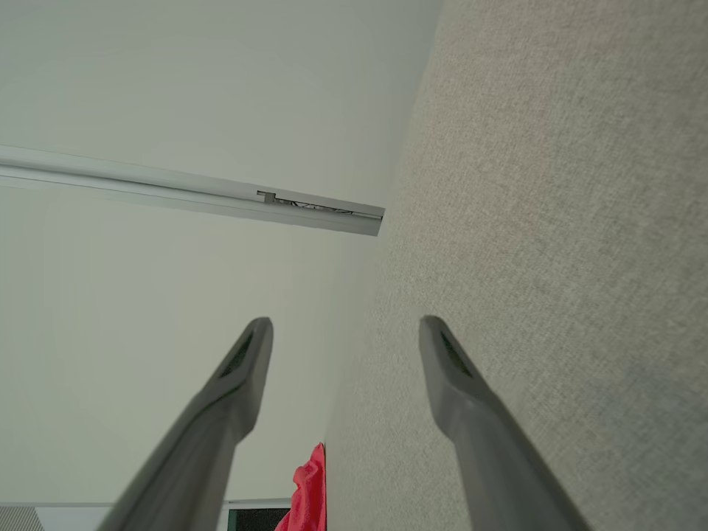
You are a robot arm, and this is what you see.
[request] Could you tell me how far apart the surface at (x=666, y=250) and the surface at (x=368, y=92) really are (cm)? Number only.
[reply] 64.2
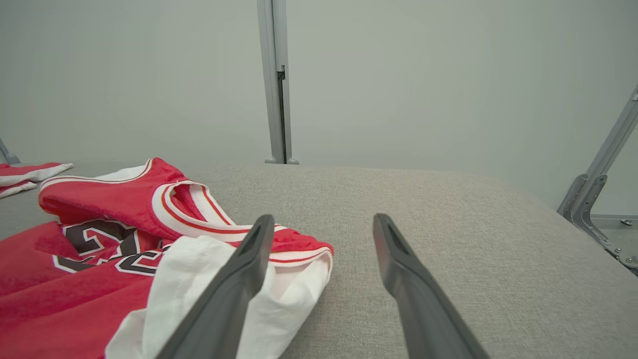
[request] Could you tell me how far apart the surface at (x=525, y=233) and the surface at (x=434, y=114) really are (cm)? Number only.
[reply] 51.9
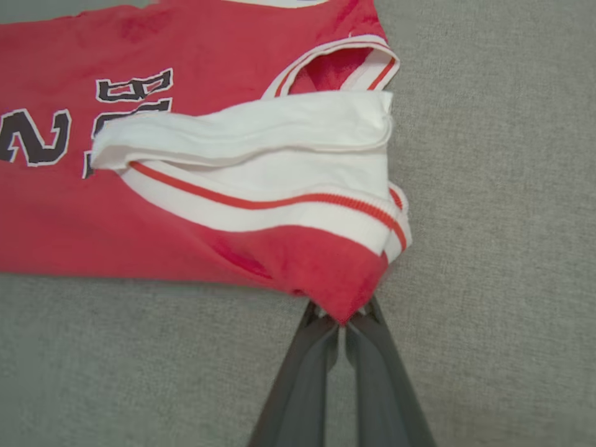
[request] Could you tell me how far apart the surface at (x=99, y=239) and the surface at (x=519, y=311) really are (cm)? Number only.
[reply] 21.1
